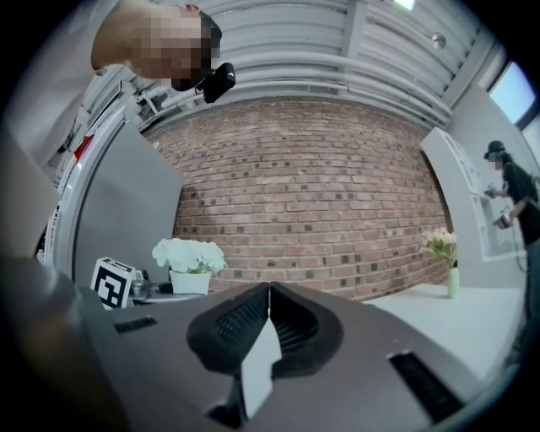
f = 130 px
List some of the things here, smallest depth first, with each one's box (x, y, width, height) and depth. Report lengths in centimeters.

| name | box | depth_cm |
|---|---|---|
| white flower pot | [170, 270, 42, 25] | 16.5 |
| white flowers | [152, 238, 74, 35] | 16.6 |

